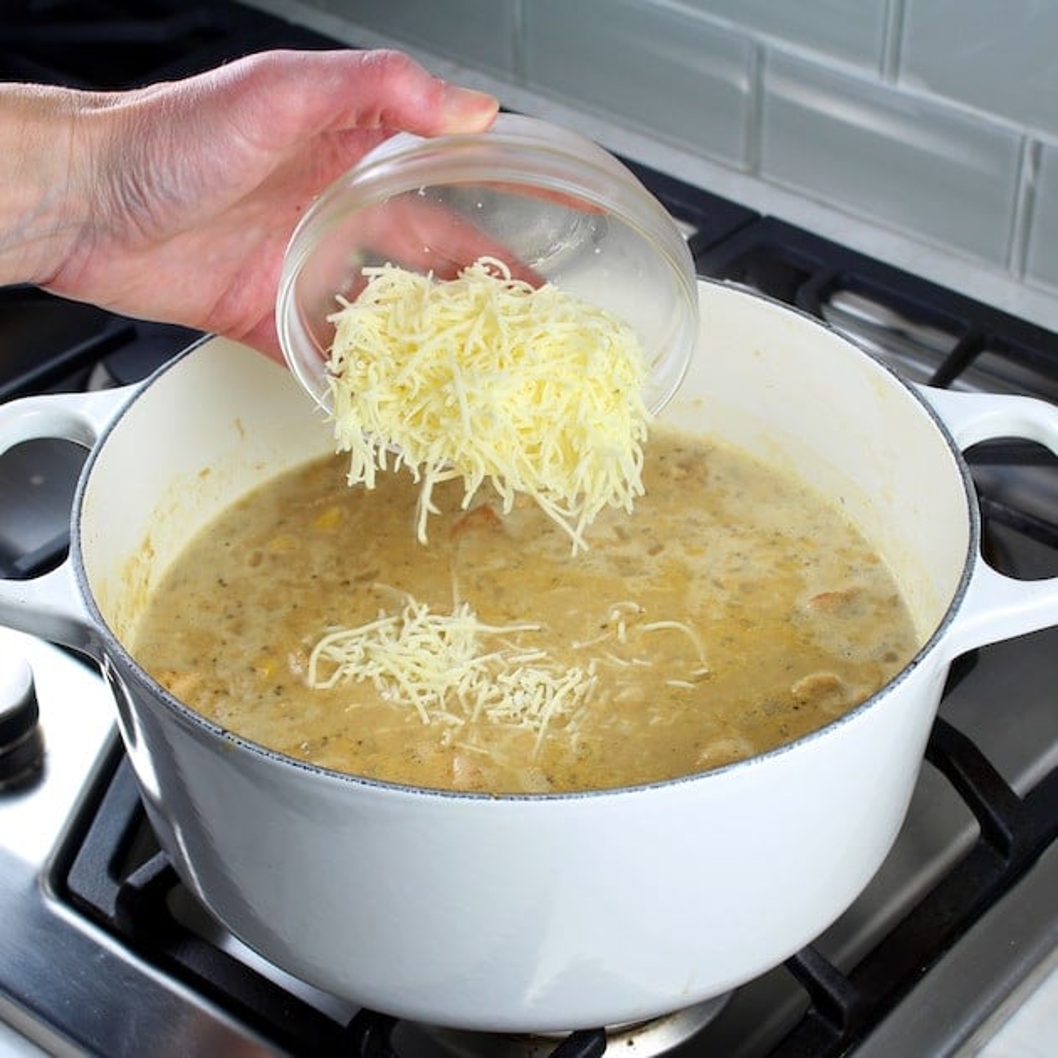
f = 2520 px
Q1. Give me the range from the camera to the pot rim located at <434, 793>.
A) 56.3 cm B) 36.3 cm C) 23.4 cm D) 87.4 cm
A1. A) 56.3 cm

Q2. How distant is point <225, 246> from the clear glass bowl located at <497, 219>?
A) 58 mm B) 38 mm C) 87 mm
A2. C) 87 mm

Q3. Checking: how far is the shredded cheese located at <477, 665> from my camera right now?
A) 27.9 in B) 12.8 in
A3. A) 27.9 in

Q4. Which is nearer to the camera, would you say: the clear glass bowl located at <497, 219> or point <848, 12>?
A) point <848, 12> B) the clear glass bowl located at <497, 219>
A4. B) the clear glass bowl located at <497, 219>

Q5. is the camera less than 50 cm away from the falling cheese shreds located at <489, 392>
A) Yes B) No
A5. B) No

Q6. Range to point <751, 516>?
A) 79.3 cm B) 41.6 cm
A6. A) 79.3 cm

